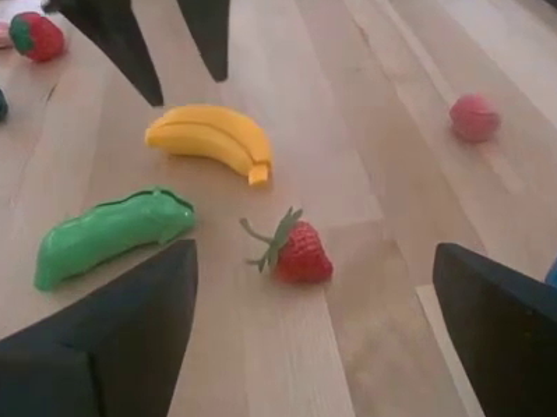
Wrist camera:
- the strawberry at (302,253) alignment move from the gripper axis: right by 0.4 cm, down by 5.5 cm
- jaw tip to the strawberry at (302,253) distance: 12.8 cm
